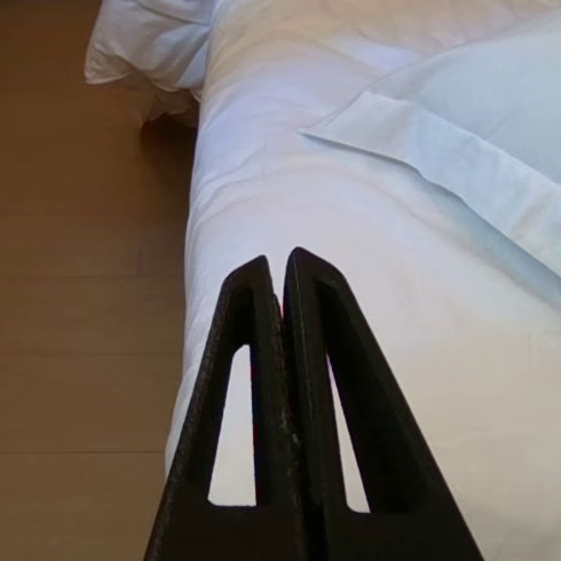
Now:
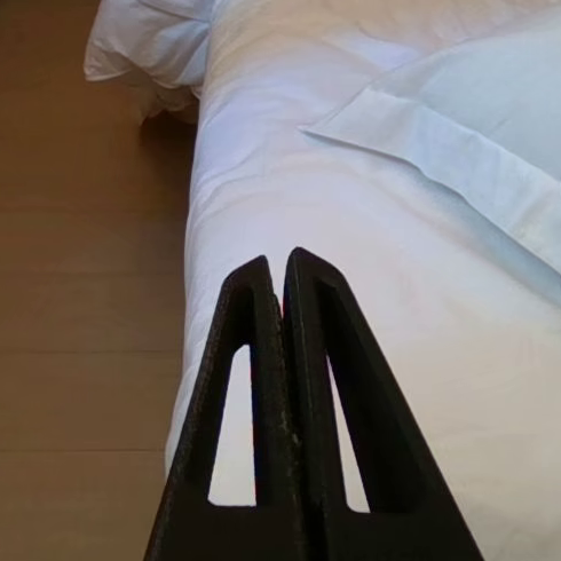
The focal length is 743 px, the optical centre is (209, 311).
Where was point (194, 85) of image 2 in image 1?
[194, 88]
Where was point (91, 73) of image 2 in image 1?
[91, 77]
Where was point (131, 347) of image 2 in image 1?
[130, 349]
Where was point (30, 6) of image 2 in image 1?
[30, 9]
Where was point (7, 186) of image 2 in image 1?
[7, 188]
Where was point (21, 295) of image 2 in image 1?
[21, 298]
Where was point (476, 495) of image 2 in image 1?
[475, 494]
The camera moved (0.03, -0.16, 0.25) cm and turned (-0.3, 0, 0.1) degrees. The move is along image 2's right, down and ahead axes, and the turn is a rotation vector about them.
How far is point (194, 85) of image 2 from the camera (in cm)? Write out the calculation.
Same point in image 1: (194, 88)
Lens distortion: small
With the camera's turn undone = (194, 88) rotated by (0.3, 0, -0.1) degrees = (194, 84)
Shift in y = 84 − 85 = -1 px, too small to triangulate
Depth ≈ 127.8 cm
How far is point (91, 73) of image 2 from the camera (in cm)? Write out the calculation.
Same point in image 1: (91, 77)
Lens distortion: small
With the camera's turn undone = (91, 77) rotated by (0.3, 0, -0.1) degrees = (90, 73)
Shift in x = 90 − 91 = -1 px, too small to triangulate
Depth ≈ 132.2 cm
